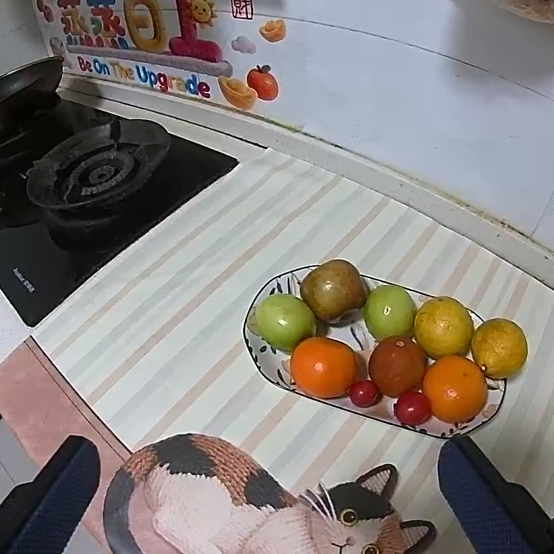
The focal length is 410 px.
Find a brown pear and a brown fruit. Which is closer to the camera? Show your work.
Brown pear: pixel (333, 289), depth ≈ 39.8 cm
Brown fruit: pixel (397, 363), depth ≈ 35.5 cm
Depths: 35.5 < 39.8
Answer: brown fruit
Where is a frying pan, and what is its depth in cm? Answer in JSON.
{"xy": [21, 92], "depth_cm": 62.8}
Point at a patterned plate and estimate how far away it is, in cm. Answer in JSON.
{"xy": [272, 363], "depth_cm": 41.0}
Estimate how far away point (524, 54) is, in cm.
30.0
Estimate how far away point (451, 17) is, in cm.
32.3
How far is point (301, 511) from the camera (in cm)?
34.2
